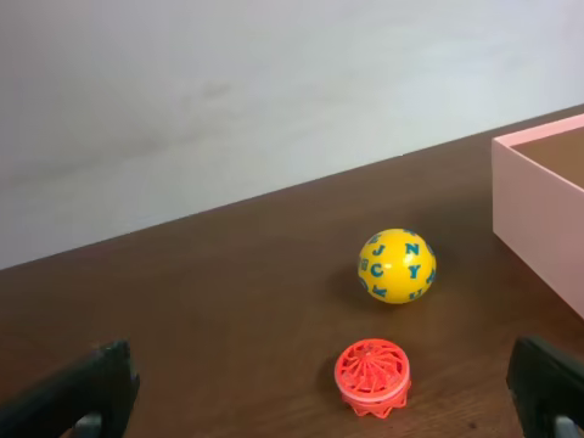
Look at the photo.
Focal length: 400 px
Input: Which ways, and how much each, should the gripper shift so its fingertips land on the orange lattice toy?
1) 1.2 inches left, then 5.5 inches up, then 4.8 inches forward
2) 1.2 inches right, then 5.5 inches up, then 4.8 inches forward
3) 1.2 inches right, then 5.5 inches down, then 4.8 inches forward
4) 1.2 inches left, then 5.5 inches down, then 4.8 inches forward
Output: 3
